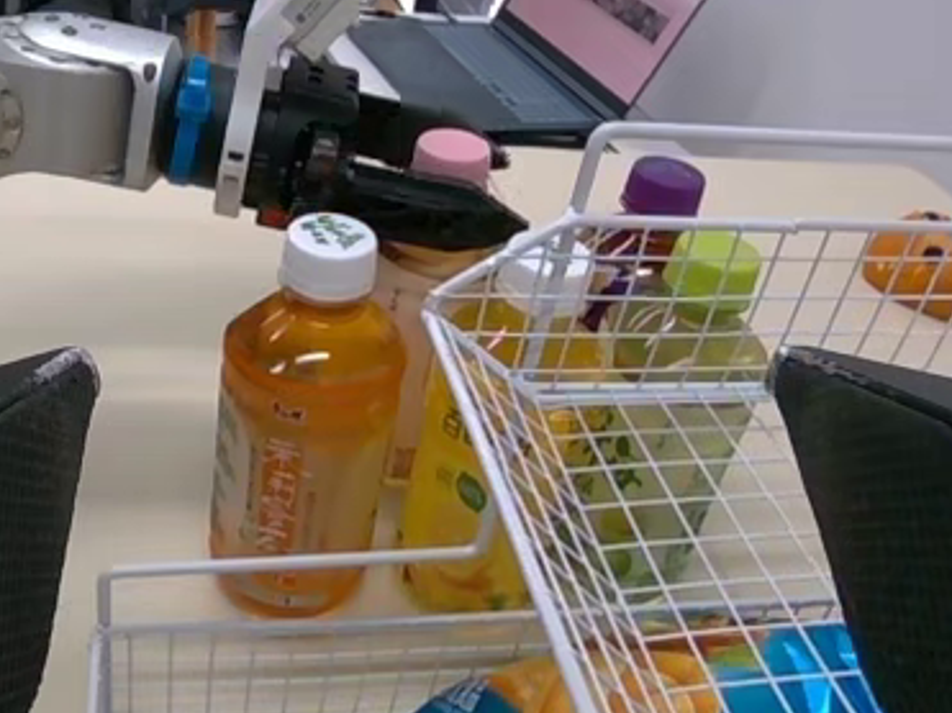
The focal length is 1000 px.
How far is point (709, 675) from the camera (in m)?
0.287
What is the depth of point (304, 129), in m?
0.372
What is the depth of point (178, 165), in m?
0.382
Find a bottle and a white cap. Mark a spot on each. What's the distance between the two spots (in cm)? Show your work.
Bottle: pixel (311, 357), depth ≈ 34.2 cm
White cap: pixel (327, 262), depth ≈ 33.0 cm
Offset in the image plane ≈ 3.2 cm
Depth offset = 34.2 - 33.0 = 1.2 cm
Straight-line distance = √(offset in the image plane² + depth offset²) = √(3.2² + 1.2²) = 3.4 cm
